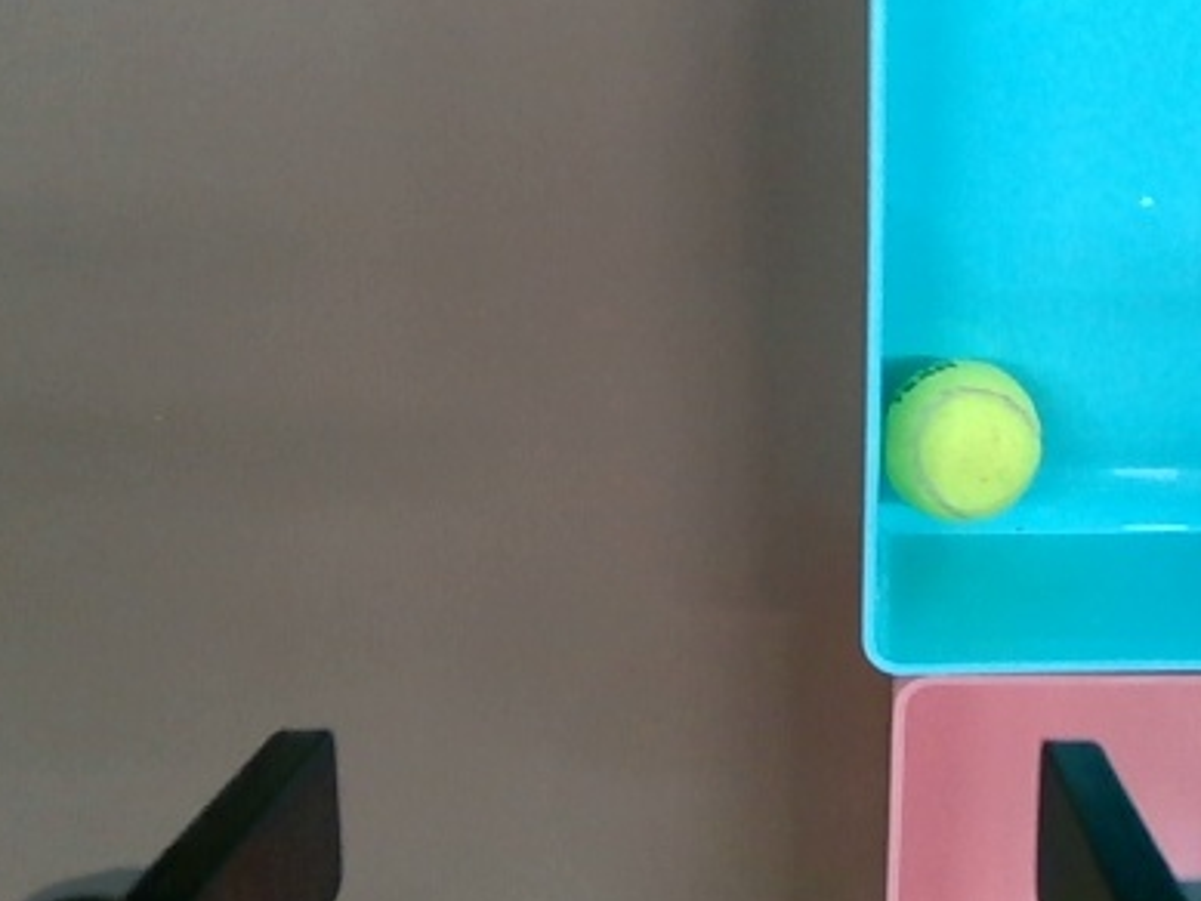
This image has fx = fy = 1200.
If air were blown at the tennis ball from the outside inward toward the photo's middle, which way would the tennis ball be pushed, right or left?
left

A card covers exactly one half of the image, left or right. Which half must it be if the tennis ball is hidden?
right

